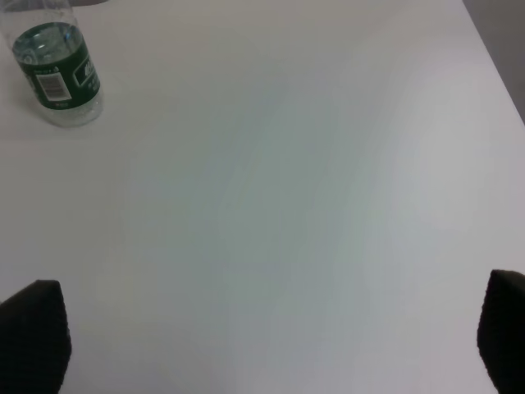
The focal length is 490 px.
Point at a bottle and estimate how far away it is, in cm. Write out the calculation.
Position in the image: (41, 32)
Edges: (22, 70), (85, 44)
Size in pixels = sqrt((85 - 22)**2 + (70 - 44)**2) = 68 px
Actual size ~ 5.4 cm
Depth = focal length * actual size / size in pixels = 490 * 5.4 / 68 = 38.9 cm
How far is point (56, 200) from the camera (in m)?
0.399
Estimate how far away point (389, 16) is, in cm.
54.3
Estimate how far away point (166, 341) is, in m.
0.325
